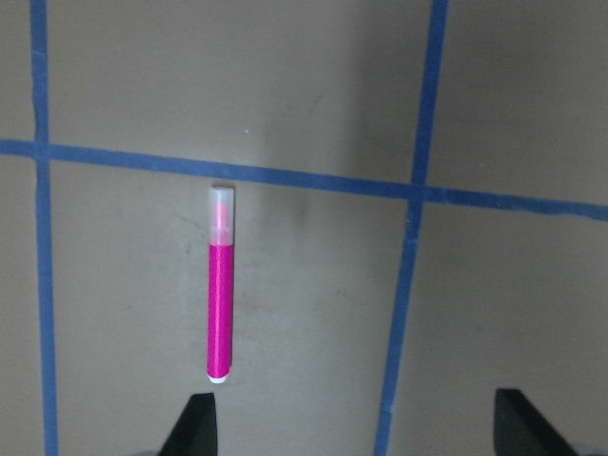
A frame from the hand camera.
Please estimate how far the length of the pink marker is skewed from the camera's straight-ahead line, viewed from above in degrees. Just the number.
3
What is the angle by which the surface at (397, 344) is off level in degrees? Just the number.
0
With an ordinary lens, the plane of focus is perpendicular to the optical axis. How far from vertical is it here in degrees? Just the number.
78
